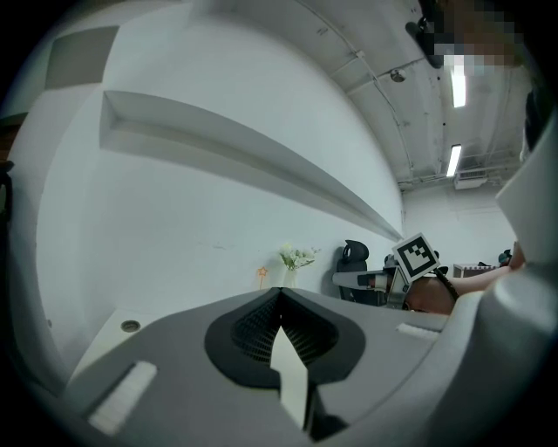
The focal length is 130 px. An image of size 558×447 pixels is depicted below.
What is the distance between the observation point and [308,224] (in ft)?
2.565

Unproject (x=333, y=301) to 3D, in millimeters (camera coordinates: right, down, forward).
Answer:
(39, 56, 81)

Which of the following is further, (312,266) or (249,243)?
(312,266)

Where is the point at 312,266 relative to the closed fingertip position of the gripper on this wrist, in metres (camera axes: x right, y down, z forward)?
(0.203, 0.221, 0.676)

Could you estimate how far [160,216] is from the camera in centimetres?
36.7

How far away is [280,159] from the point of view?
591mm

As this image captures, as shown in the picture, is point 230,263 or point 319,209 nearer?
point 230,263

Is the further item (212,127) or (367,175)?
(367,175)

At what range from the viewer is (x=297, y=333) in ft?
0.260

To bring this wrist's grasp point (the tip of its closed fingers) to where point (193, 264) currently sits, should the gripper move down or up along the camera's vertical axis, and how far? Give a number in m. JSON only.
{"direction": "down", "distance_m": 0.098}

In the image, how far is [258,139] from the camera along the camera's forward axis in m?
0.464

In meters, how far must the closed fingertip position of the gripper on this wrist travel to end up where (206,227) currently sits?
0.452

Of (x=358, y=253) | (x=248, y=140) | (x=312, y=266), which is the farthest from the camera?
(x=358, y=253)

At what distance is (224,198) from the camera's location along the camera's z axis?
0.507 m

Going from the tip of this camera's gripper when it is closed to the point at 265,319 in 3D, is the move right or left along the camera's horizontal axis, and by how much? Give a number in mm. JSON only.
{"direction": "left", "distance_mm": 17}

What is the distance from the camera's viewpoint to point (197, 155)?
444 mm

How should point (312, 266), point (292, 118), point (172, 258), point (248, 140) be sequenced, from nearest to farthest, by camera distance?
1. point (172, 258)
2. point (248, 140)
3. point (292, 118)
4. point (312, 266)

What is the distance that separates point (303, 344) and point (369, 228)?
1771 millimetres

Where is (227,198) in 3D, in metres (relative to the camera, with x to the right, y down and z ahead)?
(-0.209, -0.100, 0.515)

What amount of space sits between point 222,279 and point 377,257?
81.49 inches

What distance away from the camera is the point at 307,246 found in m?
0.767

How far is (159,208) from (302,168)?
64.8 centimetres

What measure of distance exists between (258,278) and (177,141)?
26.51 inches

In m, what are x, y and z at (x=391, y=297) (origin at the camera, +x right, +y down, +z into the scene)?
(0.176, 0.117, 0.153)

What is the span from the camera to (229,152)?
1.710 feet

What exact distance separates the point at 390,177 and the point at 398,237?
1659 millimetres

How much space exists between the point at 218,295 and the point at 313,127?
945mm
